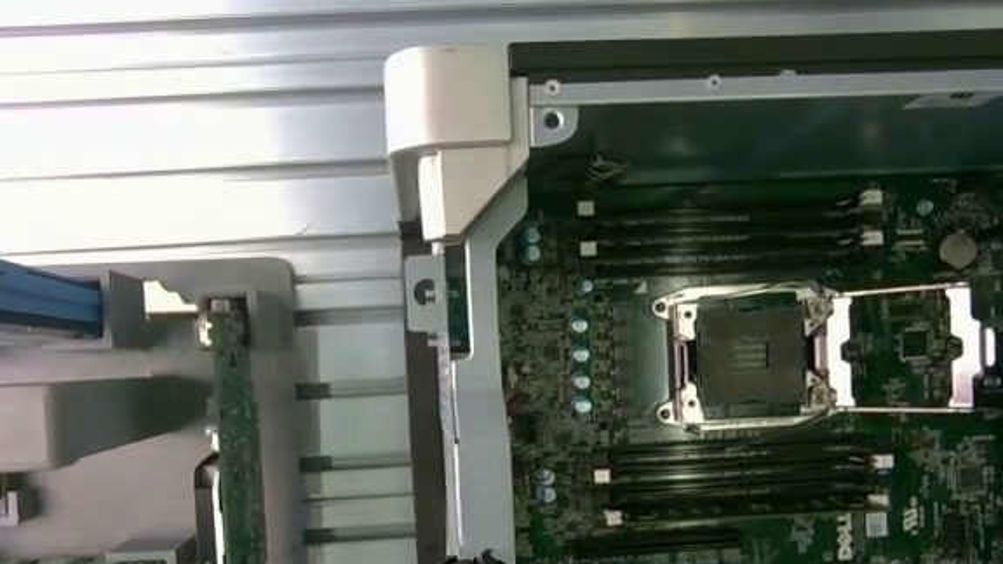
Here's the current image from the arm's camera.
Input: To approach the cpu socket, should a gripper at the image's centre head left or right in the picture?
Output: Right
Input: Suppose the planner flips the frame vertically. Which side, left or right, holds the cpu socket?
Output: Right
